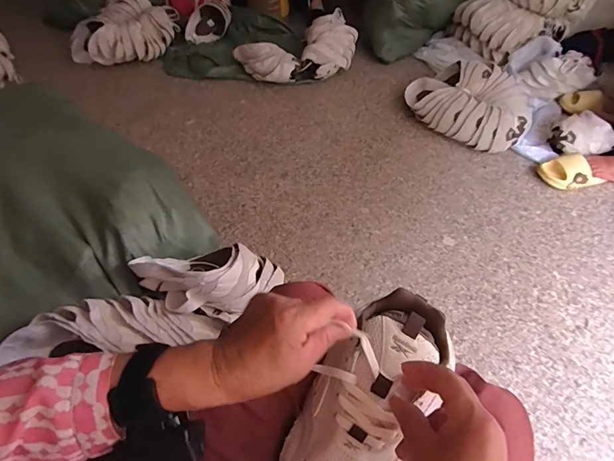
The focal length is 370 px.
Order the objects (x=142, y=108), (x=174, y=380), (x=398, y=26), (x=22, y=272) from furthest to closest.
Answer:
(x=398, y=26), (x=142, y=108), (x=22, y=272), (x=174, y=380)

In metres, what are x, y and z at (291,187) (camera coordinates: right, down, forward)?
(-0.049, -0.133, 1.162)

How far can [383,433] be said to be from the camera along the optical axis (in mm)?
339

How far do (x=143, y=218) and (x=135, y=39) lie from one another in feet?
3.29

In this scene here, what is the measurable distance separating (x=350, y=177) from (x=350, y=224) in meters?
0.19

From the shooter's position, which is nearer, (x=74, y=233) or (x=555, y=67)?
(x=74, y=233)

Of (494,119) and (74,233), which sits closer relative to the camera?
(74,233)

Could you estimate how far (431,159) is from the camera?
4.111ft

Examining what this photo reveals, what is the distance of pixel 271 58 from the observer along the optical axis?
1.39 metres

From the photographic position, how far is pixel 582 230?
1.08m

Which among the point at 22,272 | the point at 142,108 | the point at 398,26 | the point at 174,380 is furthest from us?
the point at 398,26

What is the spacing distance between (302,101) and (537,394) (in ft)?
3.85

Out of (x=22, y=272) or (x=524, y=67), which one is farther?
(x=524, y=67)

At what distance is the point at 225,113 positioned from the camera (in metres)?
1.34

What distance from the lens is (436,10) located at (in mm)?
1496

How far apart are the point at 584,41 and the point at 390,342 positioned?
1977mm

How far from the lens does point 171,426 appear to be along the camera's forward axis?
0.31 m

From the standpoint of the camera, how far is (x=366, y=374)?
35.3 centimetres

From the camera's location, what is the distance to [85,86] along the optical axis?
1.38m

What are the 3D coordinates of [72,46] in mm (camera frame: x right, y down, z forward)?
(-884, -691, 1406)

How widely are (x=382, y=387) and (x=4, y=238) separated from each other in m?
0.75

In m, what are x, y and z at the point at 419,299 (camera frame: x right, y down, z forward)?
(0.123, 0.075, 0.407)

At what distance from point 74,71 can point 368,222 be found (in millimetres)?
1246
